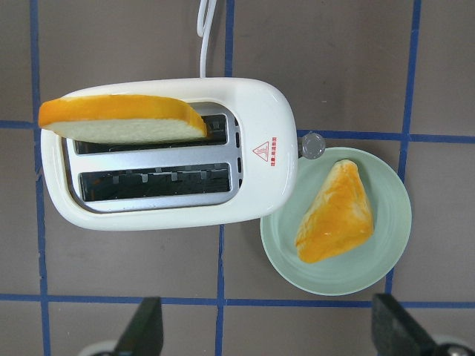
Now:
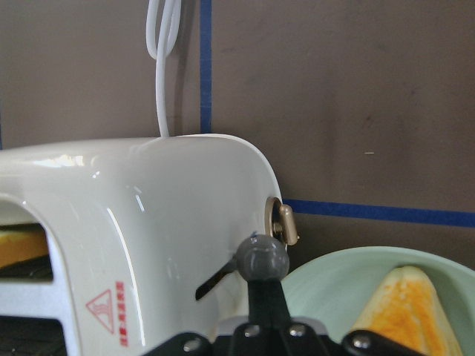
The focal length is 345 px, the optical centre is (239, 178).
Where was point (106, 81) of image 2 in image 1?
[151, 47]
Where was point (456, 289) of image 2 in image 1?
[365, 169]
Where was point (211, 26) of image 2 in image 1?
[233, 19]
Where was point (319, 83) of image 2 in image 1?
[299, 61]
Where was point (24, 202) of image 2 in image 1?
[224, 102]
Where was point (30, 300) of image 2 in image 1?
[212, 155]
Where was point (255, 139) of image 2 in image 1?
hidden
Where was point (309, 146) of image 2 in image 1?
[292, 97]
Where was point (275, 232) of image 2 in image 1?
hidden
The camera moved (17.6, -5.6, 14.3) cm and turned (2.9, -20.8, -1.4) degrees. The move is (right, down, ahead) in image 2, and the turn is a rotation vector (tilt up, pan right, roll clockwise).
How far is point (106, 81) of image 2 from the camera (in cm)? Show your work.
In image 1: (151, 47)
Lens distortion: small
With the camera's turn undone = (151, 47) rotated by (-2.9, 20.8, 1.4) degrees = (282, 69)
Shift in x = 282 - 106 = 176 px
Pixels from centre = 282 - 239 = 43 px
Depth = (focal length * move right - pixels from centre * move ahead) / shift = (345 * 17.6 - 43 * 14.3) / 176 = (6072 - 614.9) / 176 = 5457.1 / 176 = 31.0 cm
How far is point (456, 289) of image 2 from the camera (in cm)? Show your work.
In image 1: (365, 169)
Lens distortion: small
With the camera's turn undone = (365, 169) rotated by (-2.9, 20.8, 1.4) degrees = (538, 192)
Shift in y = 192 - 289 = -97 px
Pixels from centre = 192 - 178 = 14 px
Depth = (focal length * move down - pixels from centre * move ahead) / shift = (345 * (-5.6) - 14 * 14.3) / (-97) = (-1932 - 200.2) / (-97) = -2132.2 / (-97) = 22.0 cm
